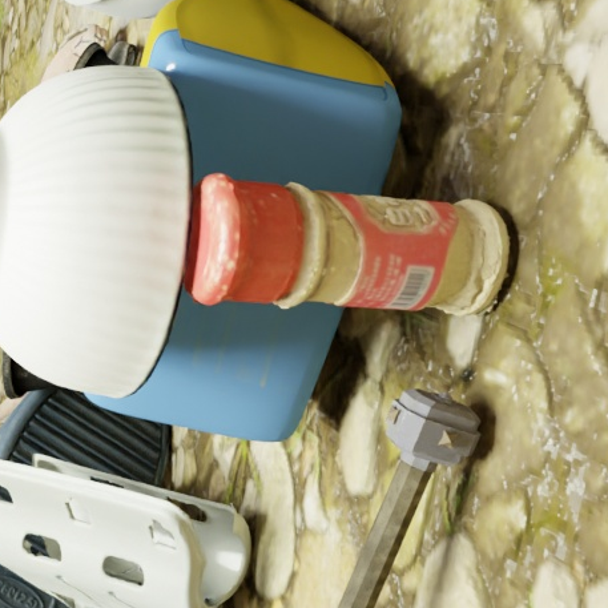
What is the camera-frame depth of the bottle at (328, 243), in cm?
40.5
